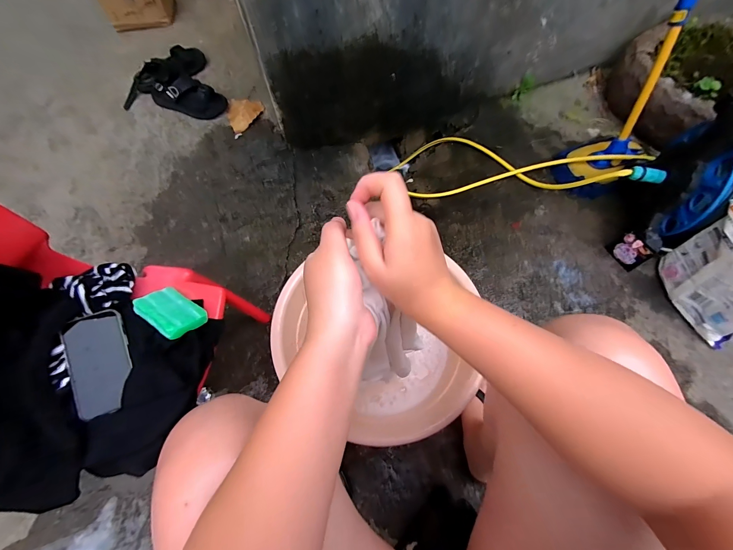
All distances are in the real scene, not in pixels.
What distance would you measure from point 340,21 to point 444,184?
20.38 inches

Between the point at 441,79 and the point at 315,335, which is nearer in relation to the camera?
the point at 315,335

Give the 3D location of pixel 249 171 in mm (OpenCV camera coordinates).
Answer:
(-360, -319, 949)

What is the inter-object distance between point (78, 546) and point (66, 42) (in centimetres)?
153.3

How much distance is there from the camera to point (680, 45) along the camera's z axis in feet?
3.250

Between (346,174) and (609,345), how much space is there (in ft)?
2.860

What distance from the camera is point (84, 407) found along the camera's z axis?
1.403 feet

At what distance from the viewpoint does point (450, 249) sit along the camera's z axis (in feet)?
2.953

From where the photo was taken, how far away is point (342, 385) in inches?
9.01

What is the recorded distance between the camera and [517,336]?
9.61 inches

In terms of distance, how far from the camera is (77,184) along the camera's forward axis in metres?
0.907

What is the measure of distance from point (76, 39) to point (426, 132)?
1.297 meters

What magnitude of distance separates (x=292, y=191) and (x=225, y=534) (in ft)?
2.897

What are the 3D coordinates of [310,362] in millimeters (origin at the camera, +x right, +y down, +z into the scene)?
(-41, 63, 224)

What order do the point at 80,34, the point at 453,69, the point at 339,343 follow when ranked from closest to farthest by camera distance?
the point at 339,343
the point at 453,69
the point at 80,34

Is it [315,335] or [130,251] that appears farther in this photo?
[130,251]

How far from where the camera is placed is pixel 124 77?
104.4cm

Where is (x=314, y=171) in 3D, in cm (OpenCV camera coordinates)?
(-16.9, -33.5, 99.7)

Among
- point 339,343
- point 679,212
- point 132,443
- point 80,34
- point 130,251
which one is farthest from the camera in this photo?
point 80,34

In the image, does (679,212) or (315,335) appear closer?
(315,335)

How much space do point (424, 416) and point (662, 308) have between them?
65.3cm

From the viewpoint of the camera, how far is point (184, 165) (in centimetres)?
94.0

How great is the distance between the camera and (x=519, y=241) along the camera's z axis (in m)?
0.870
